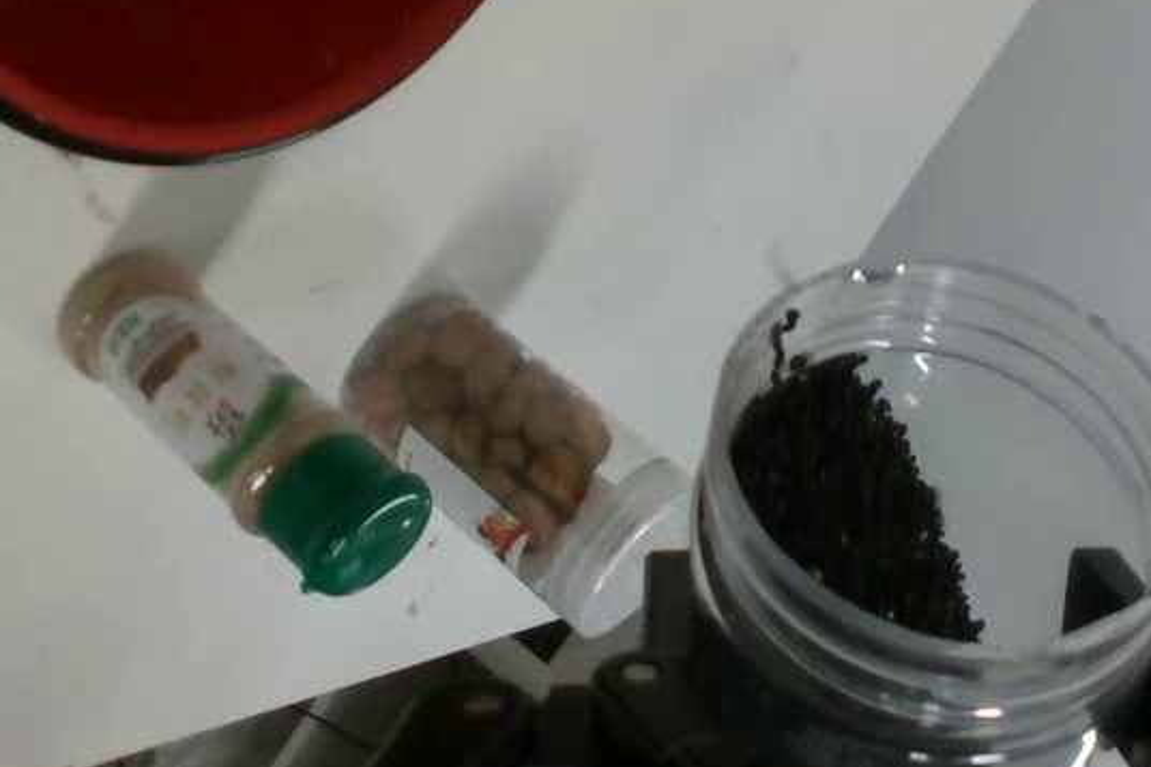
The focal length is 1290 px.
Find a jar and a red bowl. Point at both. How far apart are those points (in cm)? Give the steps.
Jar: at (303, 482), depth ≈ 30.6 cm
Red bowl: at (144, 48), depth ≈ 24.6 cm
Offset in the image plane ≈ 8.4 cm
Depth offset = 30.6 − 24.6 = 6.0 cm
Total distance = √(offset in the image plane² + depth offset²) = √(8.4² + 6.0²) = 10.3 cm
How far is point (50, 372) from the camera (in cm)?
34.2
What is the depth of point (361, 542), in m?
0.308
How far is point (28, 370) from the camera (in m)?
0.335
